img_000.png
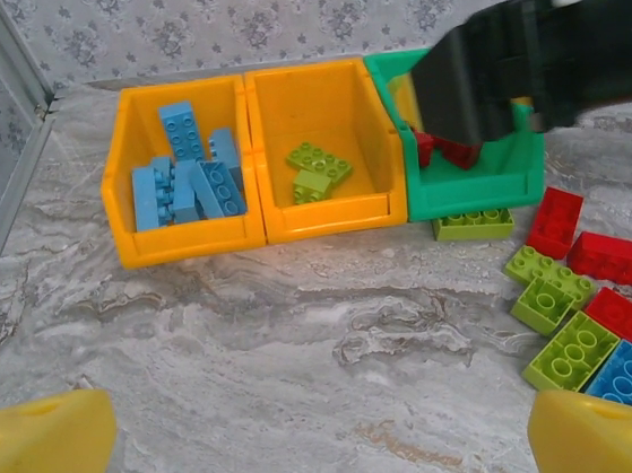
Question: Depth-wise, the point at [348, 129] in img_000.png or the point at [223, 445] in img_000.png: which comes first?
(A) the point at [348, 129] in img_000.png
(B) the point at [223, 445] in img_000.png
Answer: B

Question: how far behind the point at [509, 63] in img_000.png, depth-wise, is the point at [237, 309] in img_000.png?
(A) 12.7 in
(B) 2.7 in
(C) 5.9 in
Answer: C

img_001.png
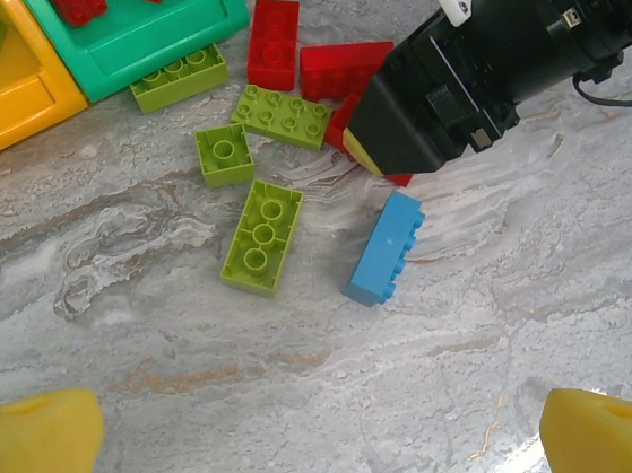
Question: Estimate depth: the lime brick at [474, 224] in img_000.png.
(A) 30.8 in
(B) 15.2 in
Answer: B

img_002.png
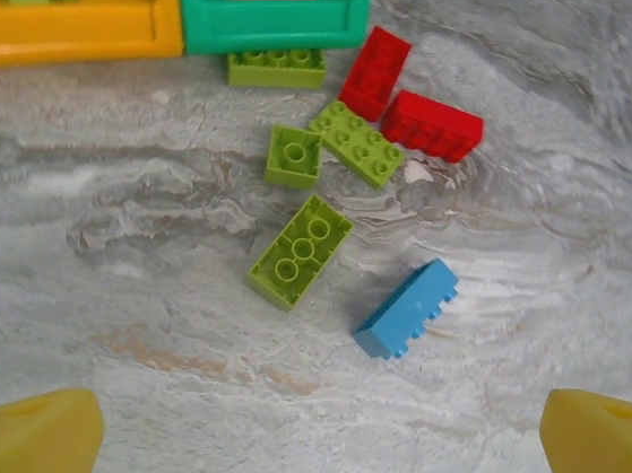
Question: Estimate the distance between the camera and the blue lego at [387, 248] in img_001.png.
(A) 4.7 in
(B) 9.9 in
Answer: B

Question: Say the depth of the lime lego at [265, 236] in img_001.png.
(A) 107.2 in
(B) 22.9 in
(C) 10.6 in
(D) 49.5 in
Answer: C

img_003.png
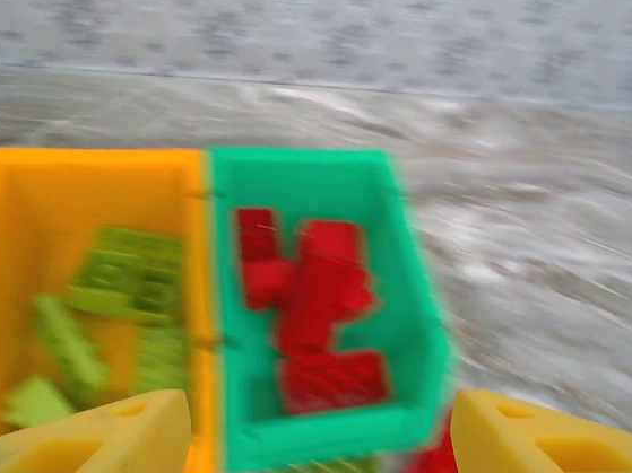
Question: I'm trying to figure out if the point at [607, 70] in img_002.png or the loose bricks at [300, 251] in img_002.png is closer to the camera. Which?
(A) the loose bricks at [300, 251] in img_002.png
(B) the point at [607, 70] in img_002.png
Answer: A

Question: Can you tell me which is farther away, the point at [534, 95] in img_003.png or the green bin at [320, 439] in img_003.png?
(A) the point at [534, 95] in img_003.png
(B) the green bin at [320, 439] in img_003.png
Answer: A

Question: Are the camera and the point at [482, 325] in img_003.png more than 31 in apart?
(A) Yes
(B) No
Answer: B

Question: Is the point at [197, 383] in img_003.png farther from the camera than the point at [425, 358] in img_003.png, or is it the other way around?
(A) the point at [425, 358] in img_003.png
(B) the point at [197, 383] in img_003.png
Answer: A

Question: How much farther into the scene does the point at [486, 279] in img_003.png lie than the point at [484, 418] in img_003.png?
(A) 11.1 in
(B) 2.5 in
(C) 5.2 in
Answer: A

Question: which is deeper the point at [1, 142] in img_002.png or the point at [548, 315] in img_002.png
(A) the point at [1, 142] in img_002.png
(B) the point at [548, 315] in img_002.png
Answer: B

